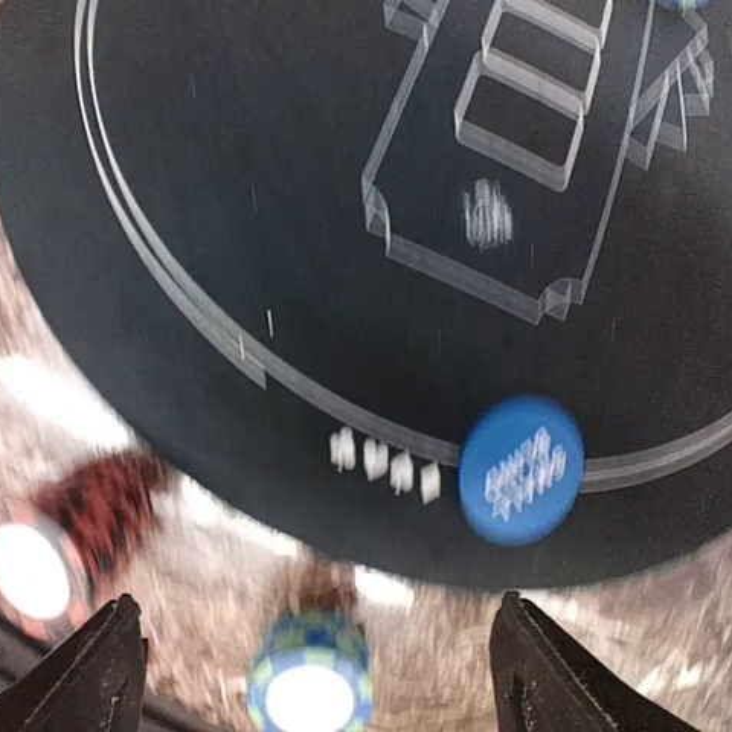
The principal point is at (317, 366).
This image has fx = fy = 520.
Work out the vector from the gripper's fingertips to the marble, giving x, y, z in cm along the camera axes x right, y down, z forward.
(19.3, 7.7, 8.8)
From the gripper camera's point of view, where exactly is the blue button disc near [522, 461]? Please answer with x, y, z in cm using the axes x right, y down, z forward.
(7.1, 3.3, 17.0)
